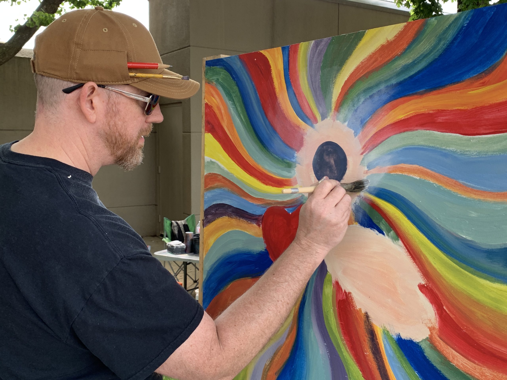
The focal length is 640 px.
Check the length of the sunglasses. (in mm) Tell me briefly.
The longest visible dimension of the sunglasses is 153 mm.

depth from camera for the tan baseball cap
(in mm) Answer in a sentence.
The distance between the lens and the tan baseball cap is 995 mm.

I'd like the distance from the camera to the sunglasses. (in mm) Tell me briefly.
The sunglasses sit 1016 mm from the camera.

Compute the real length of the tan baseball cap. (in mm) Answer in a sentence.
The true length of the tan baseball cap, not its pixel size, is 260 mm.

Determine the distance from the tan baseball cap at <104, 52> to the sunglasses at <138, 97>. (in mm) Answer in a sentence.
The estimated distance from the sunglasses at <138, 97> to the tan baseball cap at <104, 52> is 85 mm.

